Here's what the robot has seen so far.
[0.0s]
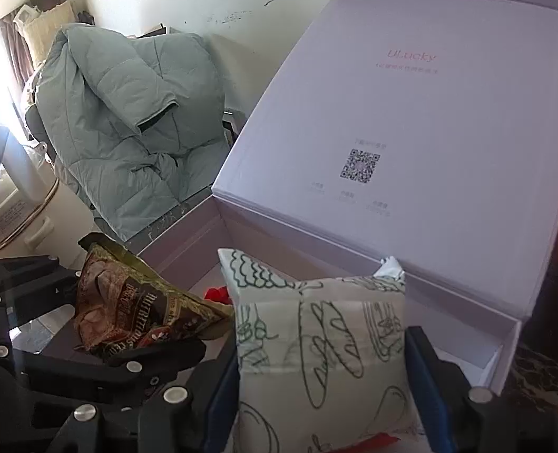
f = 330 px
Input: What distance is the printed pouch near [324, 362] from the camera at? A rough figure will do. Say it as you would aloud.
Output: Eighty-eight millimetres
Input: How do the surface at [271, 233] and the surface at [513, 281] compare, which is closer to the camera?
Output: The surface at [513, 281]
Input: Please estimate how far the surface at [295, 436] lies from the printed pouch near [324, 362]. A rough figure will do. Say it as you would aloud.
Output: Twenty-five millimetres
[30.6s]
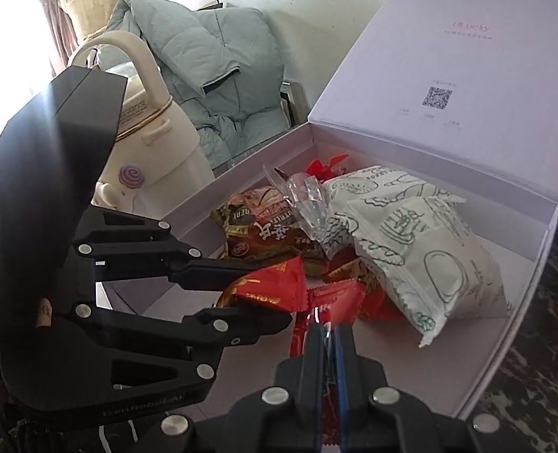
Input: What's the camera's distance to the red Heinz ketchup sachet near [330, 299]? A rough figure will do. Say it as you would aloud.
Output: One hundred forty millimetres
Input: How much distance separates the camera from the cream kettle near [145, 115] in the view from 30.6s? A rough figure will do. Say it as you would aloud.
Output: Two hundred twenty-three millimetres
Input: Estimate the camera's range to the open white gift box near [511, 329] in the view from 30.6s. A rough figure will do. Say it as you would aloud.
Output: One hundred nine millimetres
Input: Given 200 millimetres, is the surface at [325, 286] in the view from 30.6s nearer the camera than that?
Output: Yes
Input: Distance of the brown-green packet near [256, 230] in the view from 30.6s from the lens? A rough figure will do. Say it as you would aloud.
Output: Two hundred eleven millimetres
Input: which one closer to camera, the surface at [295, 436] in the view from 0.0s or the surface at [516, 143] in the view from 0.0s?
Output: The surface at [295, 436] in the view from 0.0s
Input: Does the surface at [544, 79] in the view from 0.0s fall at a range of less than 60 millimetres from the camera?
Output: No
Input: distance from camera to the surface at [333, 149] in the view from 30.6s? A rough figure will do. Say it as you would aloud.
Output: Two hundred eighty-seven millimetres
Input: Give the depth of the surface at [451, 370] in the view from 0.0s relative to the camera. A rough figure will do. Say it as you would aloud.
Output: Seventy-eight millimetres
